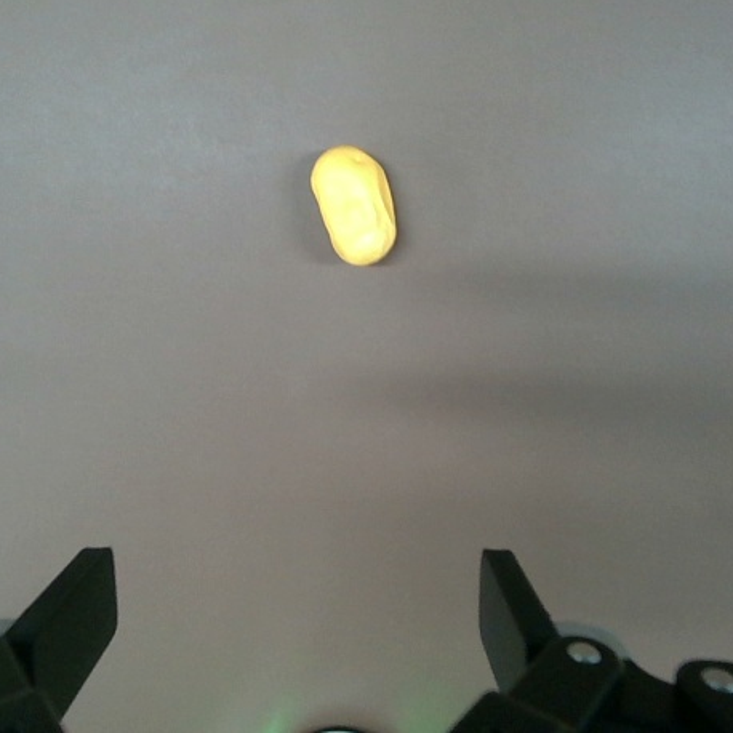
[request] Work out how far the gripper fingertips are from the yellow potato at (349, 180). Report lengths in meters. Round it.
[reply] ~0.34 metres
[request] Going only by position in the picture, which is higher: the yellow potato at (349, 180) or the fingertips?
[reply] the yellow potato at (349, 180)
